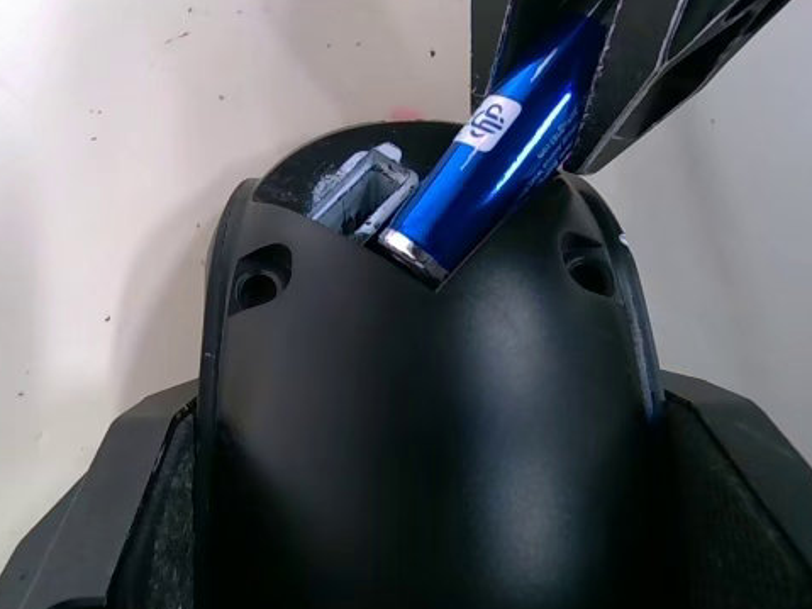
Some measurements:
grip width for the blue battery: 13 millimetres
